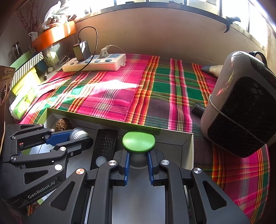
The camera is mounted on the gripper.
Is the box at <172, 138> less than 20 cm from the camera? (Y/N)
Y
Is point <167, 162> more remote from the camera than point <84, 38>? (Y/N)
N
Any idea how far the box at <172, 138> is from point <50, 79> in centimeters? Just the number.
48.1
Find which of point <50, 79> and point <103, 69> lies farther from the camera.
point <50, 79>
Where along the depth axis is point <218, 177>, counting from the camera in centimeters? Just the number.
9.5
